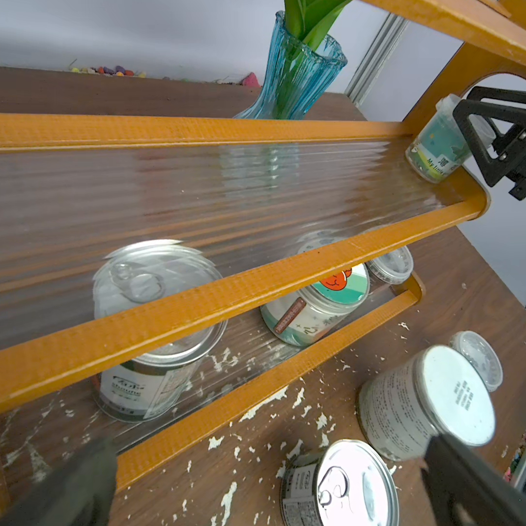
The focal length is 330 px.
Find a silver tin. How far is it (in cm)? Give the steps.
Position in the image: (338, 487)
Edges: (281, 500), (397, 500)
Apparent size = 397 - 281 = 116 px
Physical size ~ 9.2 cm
Distance from the camera = focal length * physical size / apparent size = 330 * 9.2 / 116 = 26.2 cm
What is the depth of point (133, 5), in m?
0.456
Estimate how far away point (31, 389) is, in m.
0.119
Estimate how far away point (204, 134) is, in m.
0.240
